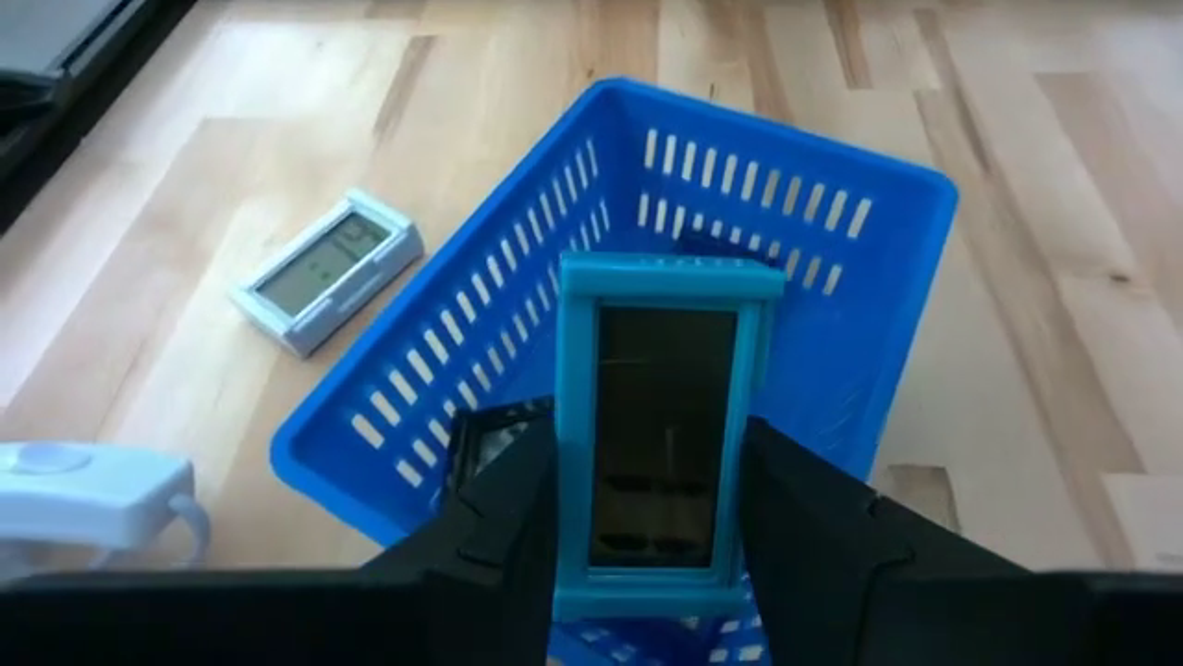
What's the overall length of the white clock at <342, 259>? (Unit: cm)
6.3 centimeters
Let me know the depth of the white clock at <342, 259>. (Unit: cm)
21.7 centimeters
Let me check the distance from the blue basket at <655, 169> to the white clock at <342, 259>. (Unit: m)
0.117 meters
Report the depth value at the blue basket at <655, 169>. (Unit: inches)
8.1 inches
